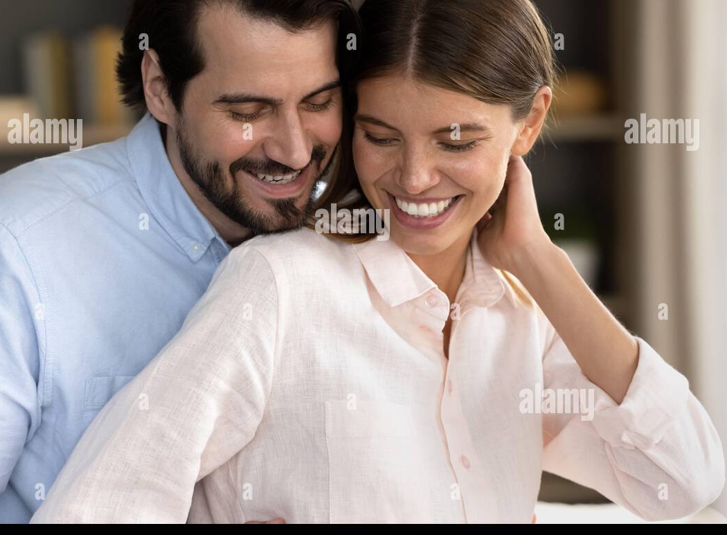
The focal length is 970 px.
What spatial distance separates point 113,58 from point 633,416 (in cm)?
222

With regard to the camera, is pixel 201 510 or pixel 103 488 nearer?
pixel 103 488

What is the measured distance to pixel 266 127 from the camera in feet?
4.59

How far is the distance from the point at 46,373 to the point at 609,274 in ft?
7.70

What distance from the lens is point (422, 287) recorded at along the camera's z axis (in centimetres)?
129

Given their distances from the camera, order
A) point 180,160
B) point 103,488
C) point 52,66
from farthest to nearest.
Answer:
point 52,66 > point 180,160 > point 103,488

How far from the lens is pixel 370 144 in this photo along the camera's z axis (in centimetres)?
129

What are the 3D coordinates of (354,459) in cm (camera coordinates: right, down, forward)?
(-1, 23, 118)

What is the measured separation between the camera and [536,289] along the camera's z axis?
136cm

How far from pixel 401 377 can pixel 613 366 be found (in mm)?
311

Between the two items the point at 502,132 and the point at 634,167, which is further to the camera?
the point at 634,167

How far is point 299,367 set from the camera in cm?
119

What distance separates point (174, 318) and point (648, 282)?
2069 millimetres

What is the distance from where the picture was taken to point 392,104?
1.24 metres

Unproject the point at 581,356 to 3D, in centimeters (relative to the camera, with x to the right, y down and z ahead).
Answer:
(30, 12, 135)

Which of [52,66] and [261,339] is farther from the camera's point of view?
[52,66]

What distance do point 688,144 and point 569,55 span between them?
0.60 metres

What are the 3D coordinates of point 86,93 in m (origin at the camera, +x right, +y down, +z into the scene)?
(-0.88, -0.55, 3.05)

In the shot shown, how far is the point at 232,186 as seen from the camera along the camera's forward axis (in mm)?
1432

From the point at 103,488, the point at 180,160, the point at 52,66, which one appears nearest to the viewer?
the point at 103,488

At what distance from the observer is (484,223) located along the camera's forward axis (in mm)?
1452

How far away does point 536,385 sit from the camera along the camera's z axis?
1.37 meters

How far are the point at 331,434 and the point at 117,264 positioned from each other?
0.43m
